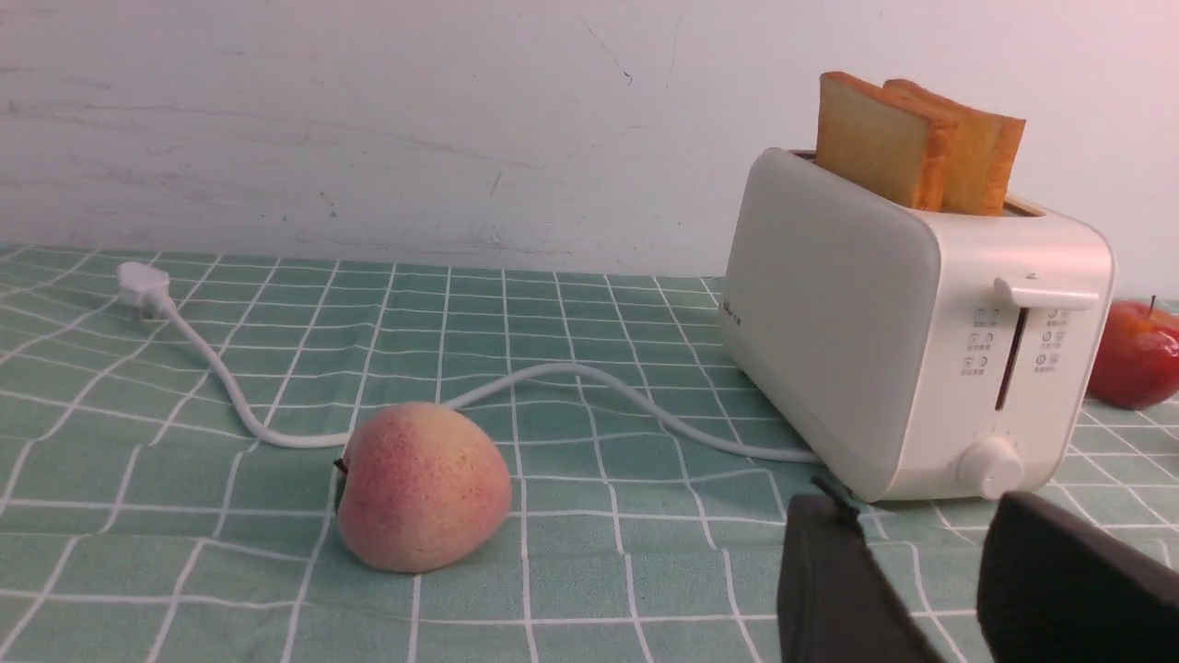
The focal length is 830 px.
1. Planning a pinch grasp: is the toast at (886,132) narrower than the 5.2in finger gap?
yes
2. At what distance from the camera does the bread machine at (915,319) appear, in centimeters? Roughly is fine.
40cm
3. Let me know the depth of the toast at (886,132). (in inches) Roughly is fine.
18in
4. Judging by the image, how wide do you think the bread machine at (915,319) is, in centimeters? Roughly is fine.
15cm
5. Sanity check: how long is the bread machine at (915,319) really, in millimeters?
230mm
